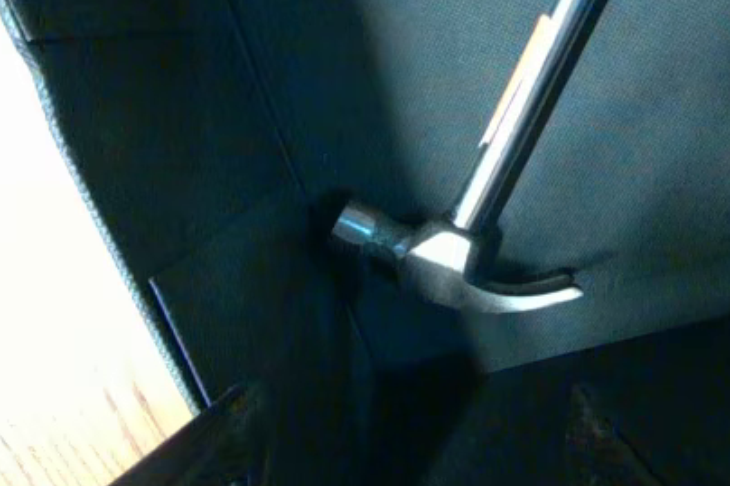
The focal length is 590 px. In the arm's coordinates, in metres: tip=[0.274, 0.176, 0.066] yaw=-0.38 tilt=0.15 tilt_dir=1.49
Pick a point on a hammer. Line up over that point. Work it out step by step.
Hammer: pixel (439, 253)
Going straight down, the gripper lands at: (428, 269)
Error right in the picture ≈ 0.003 m
Error up in the picture ≈ 0.004 m
Picture right, in the arm's axes = (cos(yaw), sin(yaw)) = (cos(-0.38), sin(-0.38)) = (0.929, -0.371)
Picture up, in the arm's axes = (-sin(yaw), cos(yaw)) = (0.371, 0.929)
Move = error right × picture right + error up × picture up = 0.003 × (0.929, -0.371) + 0.004 × (0.371, 0.929) = (0.004, 0.003) m
New position = tip + move = (0.274, 0.176) + (0.004, 0.003) = (0.278, 0.179) m
Length of the move = √(0.004² + 0.003²) = 0.005 m
Lined up before the move (within 0.02 m)? 0.005 < 0.02, so yes
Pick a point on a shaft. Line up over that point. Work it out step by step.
Shaft: pixel (559, 38)
Going straight down, the gripper lands at: (428, 269)
Error right in the picture ≈ 0.033 m
Error up in the picture ≈ 0.061 m
Picture right, in the arm's axes = (cos(yaw), sin(yaw)) = (cos(-0.38), sin(-0.38)) = (0.929, -0.371)
Picture up, in the arm's axes = (-sin(yaw), cos(yaw)) = (0.371, 0.929)
Move = error right × picture right + error up × picture up = 0.033 × (0.929, -0.371) + 0.061 × (0.371, 0.929) = (0.053, 0.044) m
New position = tip + move = (0.274, 0.176) + (0.053, 0.044) = (0.327, 0.220) m
Length of the move = √(0.053² + 0.044²) = 0.069 m
Lined up before the move (within 0.02 m)? 0.069 ≥ 0.02, so no
